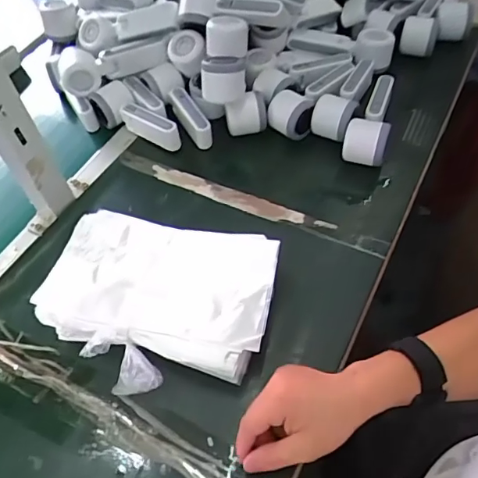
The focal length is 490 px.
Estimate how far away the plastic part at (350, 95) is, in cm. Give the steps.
Edges: (361, 60), (322, 137)
Real span: about 12.7 cm
Span in the image = sqrt((361 - 322)^2 + (137 - 60)^2) = 86 px
Distance from the camera = focal length * real span / span in the image = 490 * 12.7 / 86 = 72.4 cm
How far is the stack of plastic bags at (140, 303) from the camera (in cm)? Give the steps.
Edges: (32, 294), (263, 336)
Real span: about 26.0 cm
Span in the image = sqrt((263 - 32)^2 + (336 - 294)^2) = 235 px
Distance from the camera = focal length * real span / span in the image = 490 * 26.0 / 235 = 54.2 cm
